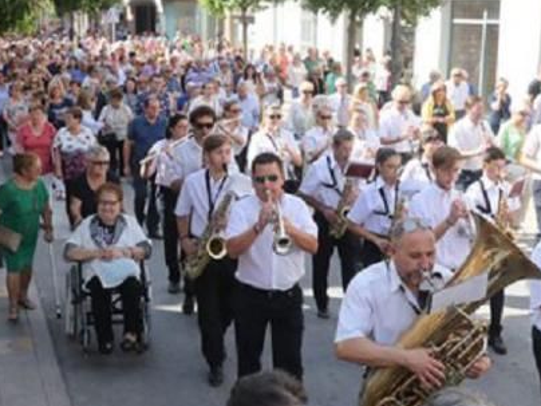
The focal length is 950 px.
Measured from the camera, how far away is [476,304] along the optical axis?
4164 millimetres

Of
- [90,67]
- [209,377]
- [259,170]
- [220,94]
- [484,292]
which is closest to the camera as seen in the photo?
[484,292]

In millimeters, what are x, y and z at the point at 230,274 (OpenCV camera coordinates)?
(-317, 564, 7515)

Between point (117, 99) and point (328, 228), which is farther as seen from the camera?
point (117, 99)

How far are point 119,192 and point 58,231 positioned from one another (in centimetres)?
468

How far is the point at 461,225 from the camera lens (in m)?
7.57

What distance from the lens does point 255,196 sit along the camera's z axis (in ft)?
21.3

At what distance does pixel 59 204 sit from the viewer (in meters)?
14.0

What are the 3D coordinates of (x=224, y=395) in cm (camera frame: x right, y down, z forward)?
(-36, 148, 721)

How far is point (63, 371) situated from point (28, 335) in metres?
0.96

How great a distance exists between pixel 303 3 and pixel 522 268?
65.4ft

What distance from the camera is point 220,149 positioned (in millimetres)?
7611

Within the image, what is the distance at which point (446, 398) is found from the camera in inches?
121

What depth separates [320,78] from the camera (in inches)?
941

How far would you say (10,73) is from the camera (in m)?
25.1

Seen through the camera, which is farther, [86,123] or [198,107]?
[86,123]

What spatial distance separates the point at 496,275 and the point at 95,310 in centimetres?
435

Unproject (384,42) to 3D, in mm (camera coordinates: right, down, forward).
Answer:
(3539, -4990, 30214)

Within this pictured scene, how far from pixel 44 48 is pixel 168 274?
2739cm

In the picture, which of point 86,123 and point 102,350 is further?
point 86,123

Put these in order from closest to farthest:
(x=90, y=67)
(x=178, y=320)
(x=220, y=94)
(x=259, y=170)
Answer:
(x=259, y=170), (x=178, y=320), (x=220, y=94), (x=90, y=67)

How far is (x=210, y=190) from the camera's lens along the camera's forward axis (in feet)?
25.2

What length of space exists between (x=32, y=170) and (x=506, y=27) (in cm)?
1779
